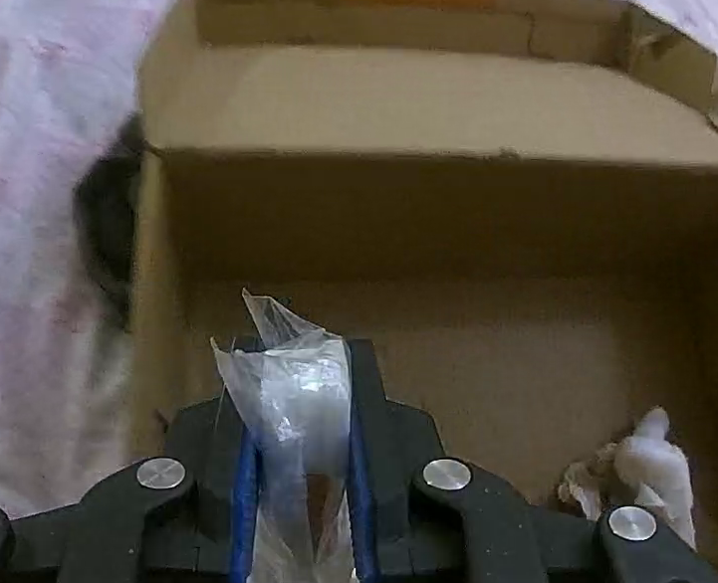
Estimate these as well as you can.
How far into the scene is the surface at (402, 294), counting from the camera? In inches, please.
11.8 inches, roughly.
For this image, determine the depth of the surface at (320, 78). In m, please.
Roughly 0.274 metres.
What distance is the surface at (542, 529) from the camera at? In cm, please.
Looks like 7.6 centimetres.
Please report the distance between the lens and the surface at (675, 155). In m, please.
0.231 metres or so.
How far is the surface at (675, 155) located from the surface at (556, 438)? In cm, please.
Roughly 14.0 centimetres.
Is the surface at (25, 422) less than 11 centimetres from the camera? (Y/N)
N
